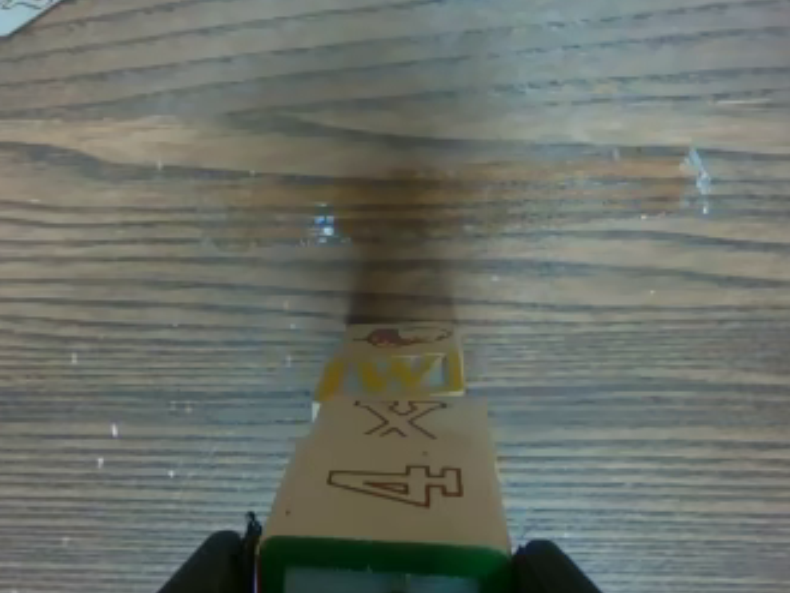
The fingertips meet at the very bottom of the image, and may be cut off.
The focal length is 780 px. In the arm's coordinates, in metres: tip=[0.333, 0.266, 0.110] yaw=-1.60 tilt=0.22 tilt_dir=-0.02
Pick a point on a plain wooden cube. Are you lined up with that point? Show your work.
Plain wooden cube: at (397, 358)
Where the gripper would land: (401, 578)
Gap right in the image ~ -0.002 m
Gap up in the image ~ 0.003 m
Image right, in the arm's axes = (cos(yaw), sin(yaw)) = (cos(-1.60), sin(-1.60)) = (-0.029, -1.000)
Image up, in the arm's axes = (-sin(yaw), cos(yaw)) = (1.000, -0.029)
Move = gap right * image right + gap up * image up = -0.002 * (-0.029, -1.000) + 0.003 * (1.000, -0.029) = (0.003, 0.002) m
Goal = tip + move = (0.333, 0.266) + (0.003, 0.002) = (0.336, 0.268) m
Length of the move = sqrt(0.003**2 + 0.002**2) = 0.004 m
Lined up (within 0.02 m)? 0.004 < 0.02, so yes
